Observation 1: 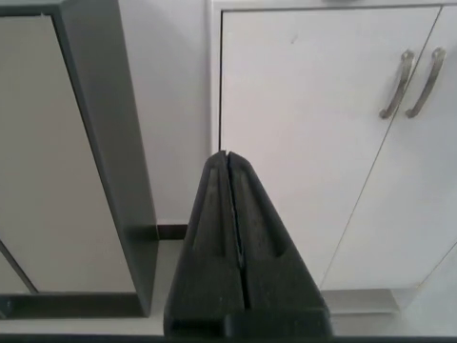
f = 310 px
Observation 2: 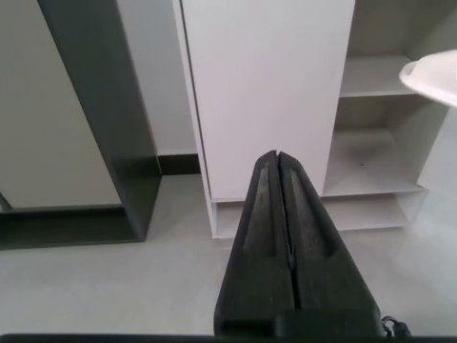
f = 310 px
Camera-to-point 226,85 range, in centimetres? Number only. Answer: 56.6
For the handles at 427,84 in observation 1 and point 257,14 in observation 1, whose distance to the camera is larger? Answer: handles at 427,84 in observation 1
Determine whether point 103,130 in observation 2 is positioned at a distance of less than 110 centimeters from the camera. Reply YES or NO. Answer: YES.
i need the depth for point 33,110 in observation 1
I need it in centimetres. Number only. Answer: 38.8
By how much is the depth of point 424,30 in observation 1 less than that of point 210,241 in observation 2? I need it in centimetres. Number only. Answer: 46.7
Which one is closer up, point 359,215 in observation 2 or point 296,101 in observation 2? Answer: point 296,101 in observation 2
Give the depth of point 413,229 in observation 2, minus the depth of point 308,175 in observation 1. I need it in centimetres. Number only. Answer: 28.9
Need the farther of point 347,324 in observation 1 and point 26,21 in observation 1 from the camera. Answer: point 347,324 in observation 1
